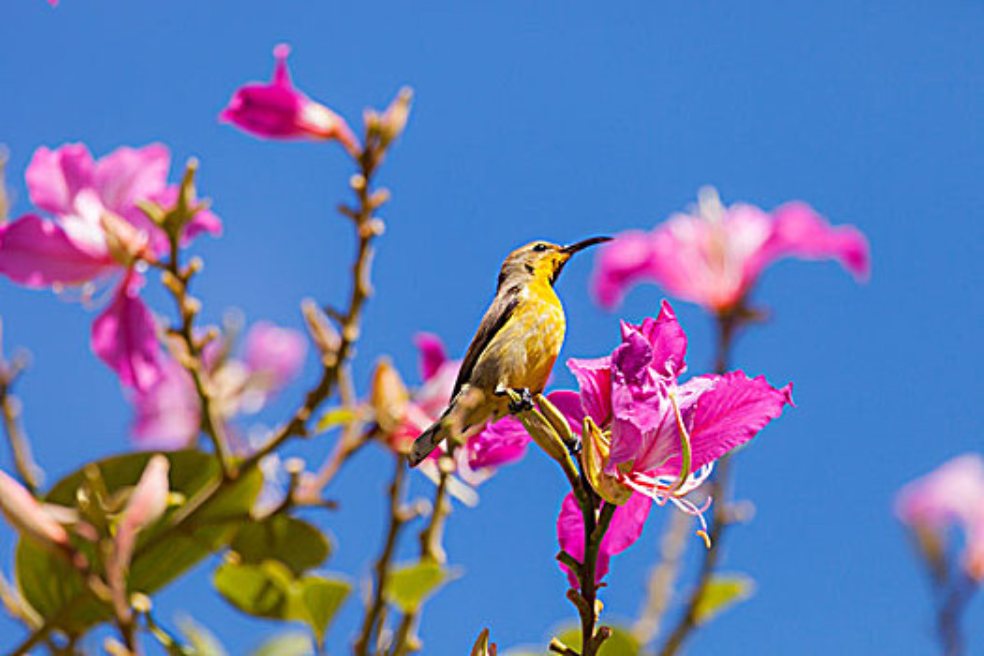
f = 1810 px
how big is the bird near (508, 345) lengthwise
(in inches) No need to be exact. Spell it out.
Answer: Four inches.
Planning a pinch grasp on the pink blossom cluster near (658, 426): how wide is it? (in inches) No need to be exact. Spell it out.
Answer: Three inches.
How long would a straight line from the bird near (508, 345) to the pink blossom cluster near (658, 426) be? (in inches) No need to be exact. Spell it out.
Answer: Three inches.
